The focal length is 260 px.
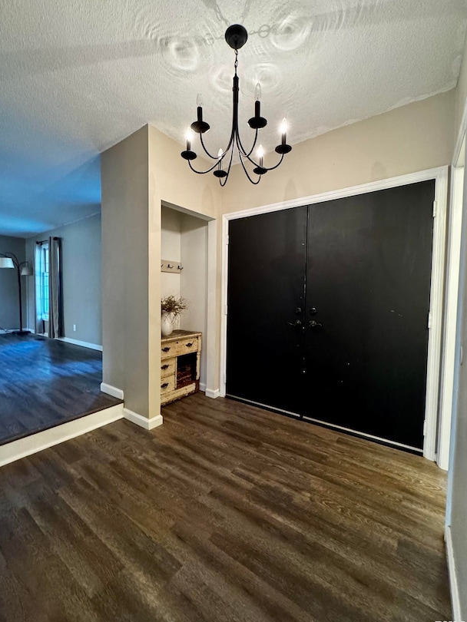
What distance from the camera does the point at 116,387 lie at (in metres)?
2.76

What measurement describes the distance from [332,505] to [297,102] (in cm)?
284

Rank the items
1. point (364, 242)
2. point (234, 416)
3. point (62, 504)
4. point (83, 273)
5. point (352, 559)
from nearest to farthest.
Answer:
point (352, 559), point (62, 504), point (364, 242), point (234, 416), point (83, 273)

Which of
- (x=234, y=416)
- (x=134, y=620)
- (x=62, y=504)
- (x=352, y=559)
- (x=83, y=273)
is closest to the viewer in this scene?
(x=134, y=620)

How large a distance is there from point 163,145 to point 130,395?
2439 millimetres

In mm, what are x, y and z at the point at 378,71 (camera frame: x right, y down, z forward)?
(976, -1612, 1737)

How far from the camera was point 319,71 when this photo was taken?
1.75 metres

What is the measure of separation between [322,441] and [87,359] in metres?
3.83

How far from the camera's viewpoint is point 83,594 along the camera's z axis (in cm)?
109

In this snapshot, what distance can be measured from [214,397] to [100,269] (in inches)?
135

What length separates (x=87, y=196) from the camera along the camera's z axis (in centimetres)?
406

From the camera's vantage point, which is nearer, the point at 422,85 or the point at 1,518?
the point at 1,518

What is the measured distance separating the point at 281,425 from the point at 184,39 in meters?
2.99

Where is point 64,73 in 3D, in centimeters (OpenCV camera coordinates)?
(-114, -161, 175)

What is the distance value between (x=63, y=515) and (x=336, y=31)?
317 cm

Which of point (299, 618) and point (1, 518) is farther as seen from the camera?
point (1, 518)

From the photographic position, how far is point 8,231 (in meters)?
6.25

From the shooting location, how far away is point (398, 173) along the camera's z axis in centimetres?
207

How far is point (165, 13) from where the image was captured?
1371mm

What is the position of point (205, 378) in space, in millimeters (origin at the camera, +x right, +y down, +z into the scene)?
(-356, 866, 3333)

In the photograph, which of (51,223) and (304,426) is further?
(51,223)

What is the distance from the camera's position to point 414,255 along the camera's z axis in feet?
6.67

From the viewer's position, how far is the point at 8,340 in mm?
5808
